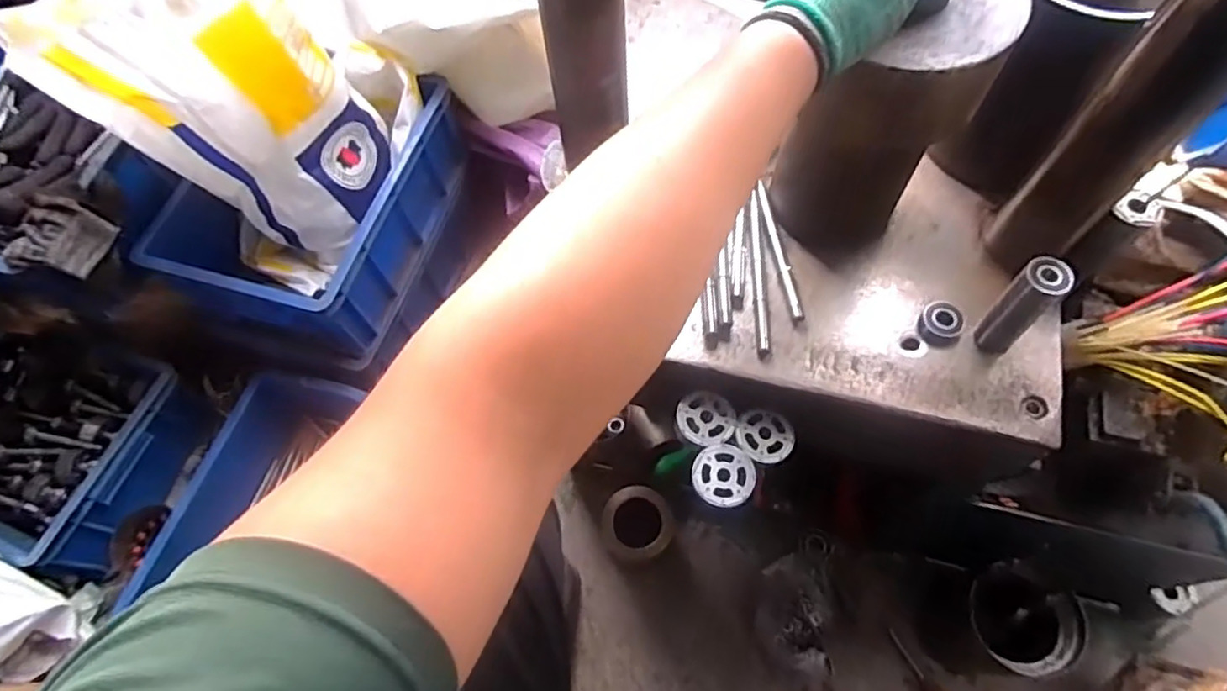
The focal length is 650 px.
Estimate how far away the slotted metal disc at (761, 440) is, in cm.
56.6
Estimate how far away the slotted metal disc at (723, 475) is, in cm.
54.8
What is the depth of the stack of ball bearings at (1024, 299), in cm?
50.7
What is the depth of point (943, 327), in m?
0.545
